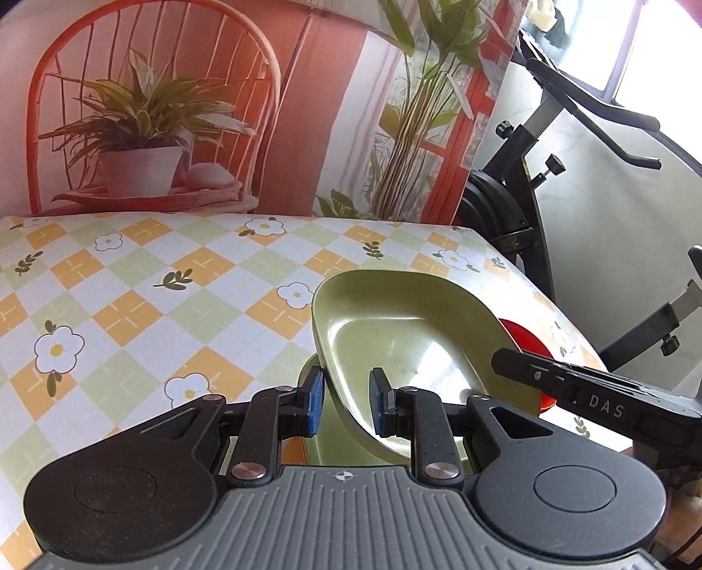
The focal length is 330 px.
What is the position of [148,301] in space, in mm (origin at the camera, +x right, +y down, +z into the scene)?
(-202, 6, 297)

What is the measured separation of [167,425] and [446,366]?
0.609 feet

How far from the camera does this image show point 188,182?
0.50 m

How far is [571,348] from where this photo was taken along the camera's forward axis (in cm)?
45.2

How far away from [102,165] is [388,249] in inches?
19.34

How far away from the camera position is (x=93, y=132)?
0.34 meters

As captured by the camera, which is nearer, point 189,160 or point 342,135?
point 189,160

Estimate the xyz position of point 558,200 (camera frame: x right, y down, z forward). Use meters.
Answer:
(0.731, -0.328, 0.911)

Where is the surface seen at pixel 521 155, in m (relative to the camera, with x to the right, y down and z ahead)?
(0.479, -0.379, 0.733)

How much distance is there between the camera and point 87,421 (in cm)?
18.8

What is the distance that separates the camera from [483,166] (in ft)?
2.94

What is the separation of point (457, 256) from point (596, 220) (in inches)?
27.39

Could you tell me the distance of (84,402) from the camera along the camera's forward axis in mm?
196

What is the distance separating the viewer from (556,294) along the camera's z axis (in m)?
0.98

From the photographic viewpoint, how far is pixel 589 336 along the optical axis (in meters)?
0.89

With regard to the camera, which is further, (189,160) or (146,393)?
(189,160)

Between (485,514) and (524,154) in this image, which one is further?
(524,154)

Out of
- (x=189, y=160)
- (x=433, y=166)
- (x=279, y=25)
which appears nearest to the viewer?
(x=279, y=25)

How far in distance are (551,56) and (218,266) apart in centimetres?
149.8

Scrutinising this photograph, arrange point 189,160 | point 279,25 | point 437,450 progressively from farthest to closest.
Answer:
point 189,160
point 279,25
point 437,450

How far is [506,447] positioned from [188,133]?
0.56 meters

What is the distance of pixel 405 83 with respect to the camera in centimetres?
53.7

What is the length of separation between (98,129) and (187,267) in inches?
11.35
